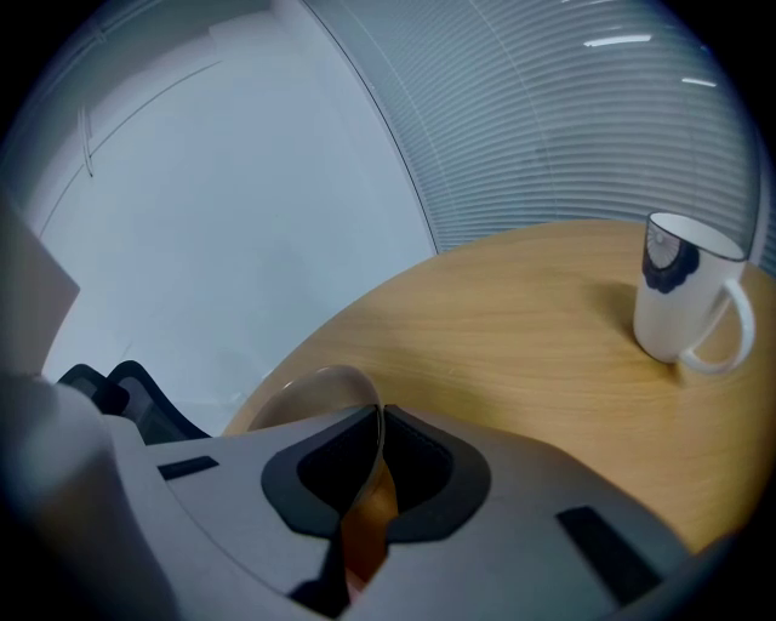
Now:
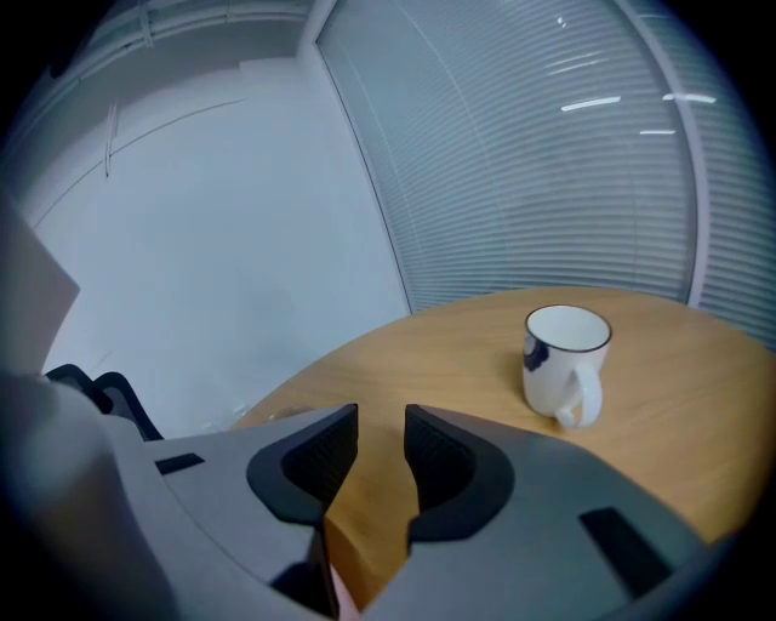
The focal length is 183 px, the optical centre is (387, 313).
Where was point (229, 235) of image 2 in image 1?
[233, 198]
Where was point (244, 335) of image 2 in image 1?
[262, 301]
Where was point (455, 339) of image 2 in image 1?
[520, 270]
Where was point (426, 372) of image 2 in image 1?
[495, 311]
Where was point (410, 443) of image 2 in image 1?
on the gripper
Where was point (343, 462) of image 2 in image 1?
on the gripper
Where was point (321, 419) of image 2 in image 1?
on the gripper
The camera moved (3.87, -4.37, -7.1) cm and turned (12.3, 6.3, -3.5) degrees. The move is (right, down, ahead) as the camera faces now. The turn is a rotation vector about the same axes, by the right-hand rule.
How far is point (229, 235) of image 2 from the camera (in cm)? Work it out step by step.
In image 1: (233, 198)
Lens distortion: too large to triangulate
Depth ≈ 65.4 cm
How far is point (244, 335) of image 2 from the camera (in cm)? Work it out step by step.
In image 1: (262, 301)
Lens distortion: too large to triangulate
Depth ≈ 74.8 cm
